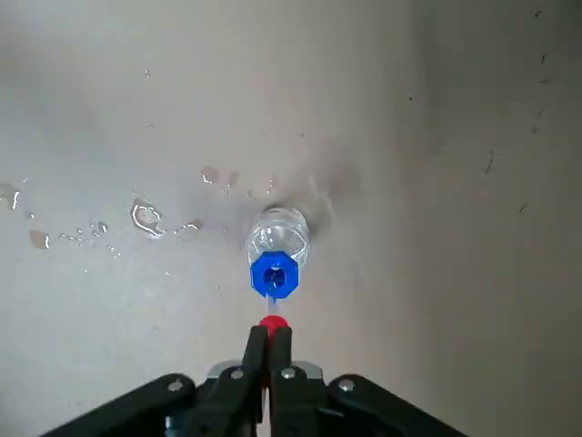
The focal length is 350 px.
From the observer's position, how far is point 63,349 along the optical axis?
402 mm

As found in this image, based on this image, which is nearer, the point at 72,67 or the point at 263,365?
the point at 263,365

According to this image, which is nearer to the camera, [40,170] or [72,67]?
[72,67]

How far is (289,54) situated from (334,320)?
271mm

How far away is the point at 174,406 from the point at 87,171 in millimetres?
317

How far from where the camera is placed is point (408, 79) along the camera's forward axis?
0.31 m

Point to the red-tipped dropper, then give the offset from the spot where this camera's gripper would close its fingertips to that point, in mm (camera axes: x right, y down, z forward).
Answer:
(275, 322), offset (1, -11, -5)

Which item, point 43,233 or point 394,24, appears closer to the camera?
point 394,24

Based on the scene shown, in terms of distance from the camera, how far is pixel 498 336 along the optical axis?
1.257ft

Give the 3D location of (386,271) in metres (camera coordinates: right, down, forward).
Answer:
(0.098, 0.054, 0.366)

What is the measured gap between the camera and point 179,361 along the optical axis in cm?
40.3

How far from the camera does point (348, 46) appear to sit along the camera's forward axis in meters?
0.31

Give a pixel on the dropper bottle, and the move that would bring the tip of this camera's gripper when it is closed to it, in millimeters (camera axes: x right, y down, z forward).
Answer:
(280,238), offset (-1, -39, 129)

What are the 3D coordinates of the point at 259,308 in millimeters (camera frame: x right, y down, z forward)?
(-35, 95, 381)

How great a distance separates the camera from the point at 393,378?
40.1cm

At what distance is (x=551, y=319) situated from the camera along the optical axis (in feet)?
1.23

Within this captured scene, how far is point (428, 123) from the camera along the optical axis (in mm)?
324

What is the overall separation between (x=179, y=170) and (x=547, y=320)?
41.7cm

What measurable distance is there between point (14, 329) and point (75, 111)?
0.856ft
